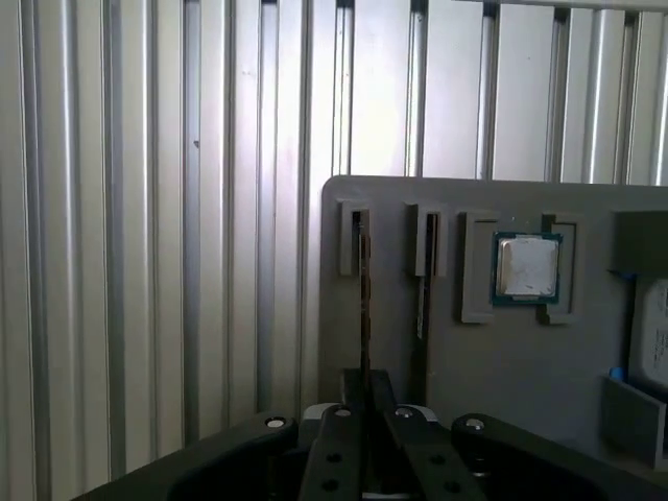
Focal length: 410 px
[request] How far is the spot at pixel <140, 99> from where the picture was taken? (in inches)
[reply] approx. 8.3 inches
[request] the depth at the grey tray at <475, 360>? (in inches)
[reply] approx. 8.8 inches
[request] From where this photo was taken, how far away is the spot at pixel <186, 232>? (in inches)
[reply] approx. 8.5 inches
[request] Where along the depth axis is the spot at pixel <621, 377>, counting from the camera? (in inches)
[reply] approx. 8.9 inches
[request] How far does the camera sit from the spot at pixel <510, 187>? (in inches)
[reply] approx. 8.5 inches
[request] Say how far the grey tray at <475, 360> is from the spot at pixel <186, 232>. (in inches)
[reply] approx. 6.6 inches
